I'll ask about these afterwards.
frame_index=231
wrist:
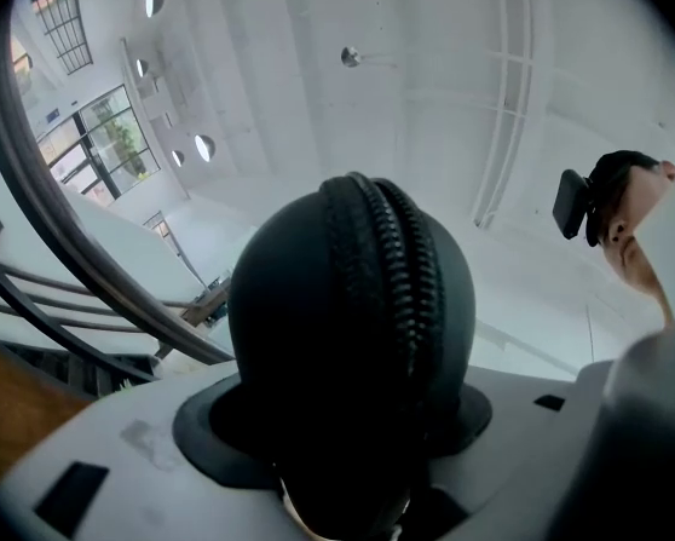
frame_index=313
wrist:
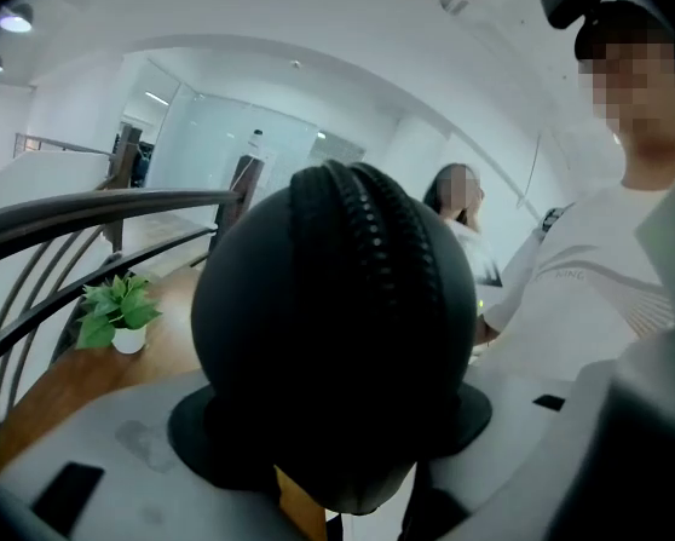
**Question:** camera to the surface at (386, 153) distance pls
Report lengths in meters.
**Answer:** Roughly 2.67 m

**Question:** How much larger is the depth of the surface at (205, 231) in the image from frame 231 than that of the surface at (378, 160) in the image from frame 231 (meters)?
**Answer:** Roughly 0.80 m

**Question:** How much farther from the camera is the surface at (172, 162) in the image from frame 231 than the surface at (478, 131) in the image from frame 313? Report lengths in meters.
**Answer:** 2.75 m

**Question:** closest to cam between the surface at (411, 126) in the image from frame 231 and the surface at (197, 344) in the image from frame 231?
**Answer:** The surface at (197, 344) in the image from frame 231

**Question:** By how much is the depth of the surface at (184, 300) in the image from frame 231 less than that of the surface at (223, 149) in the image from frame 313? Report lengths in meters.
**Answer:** 0.79 m

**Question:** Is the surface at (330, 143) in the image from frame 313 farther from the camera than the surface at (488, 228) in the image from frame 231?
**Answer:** Yes

